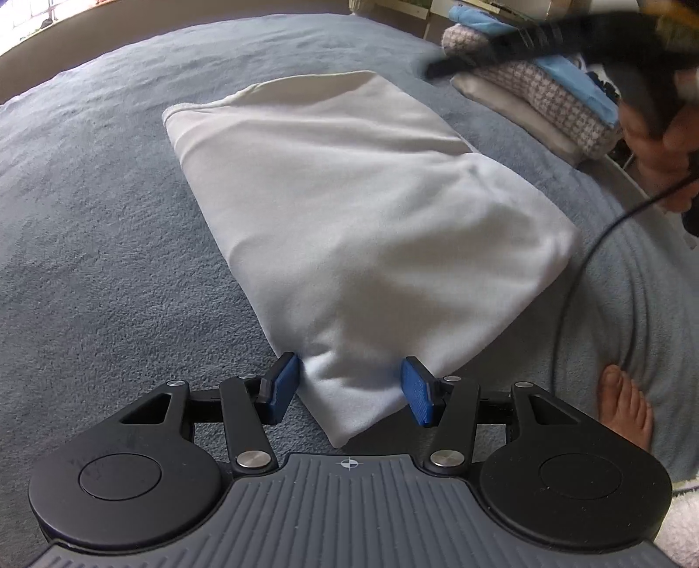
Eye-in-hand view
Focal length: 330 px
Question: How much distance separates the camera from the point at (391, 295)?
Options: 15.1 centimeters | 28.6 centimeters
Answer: 15.1 centimeters

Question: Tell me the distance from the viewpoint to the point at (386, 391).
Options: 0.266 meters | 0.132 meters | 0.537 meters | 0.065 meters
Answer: 0.132 meters

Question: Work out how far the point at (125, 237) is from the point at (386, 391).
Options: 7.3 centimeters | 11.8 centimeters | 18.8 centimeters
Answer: 18.8 centimeters

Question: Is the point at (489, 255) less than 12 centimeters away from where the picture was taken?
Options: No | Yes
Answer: No

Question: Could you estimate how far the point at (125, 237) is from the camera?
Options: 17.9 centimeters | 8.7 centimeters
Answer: 17.9 centimeters

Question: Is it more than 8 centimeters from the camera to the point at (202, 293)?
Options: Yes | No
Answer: Yes

